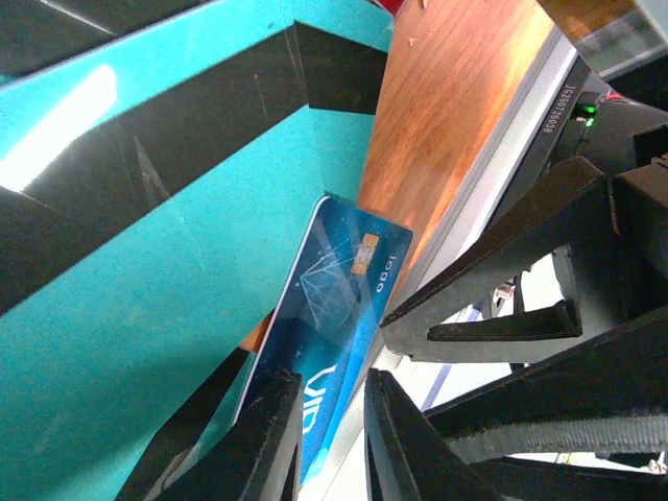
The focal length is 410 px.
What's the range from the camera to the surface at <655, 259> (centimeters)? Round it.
10 centimeters

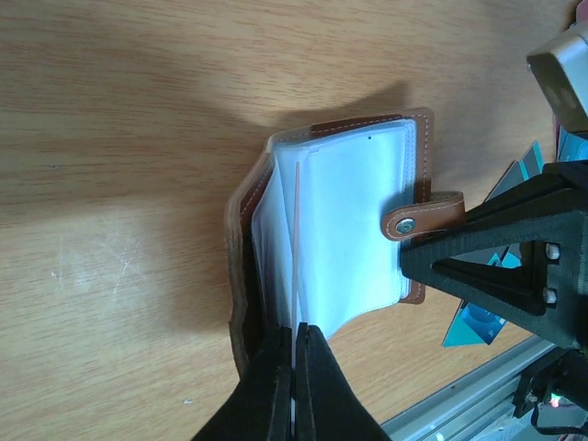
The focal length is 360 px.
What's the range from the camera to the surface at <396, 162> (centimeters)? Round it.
16 centimeters

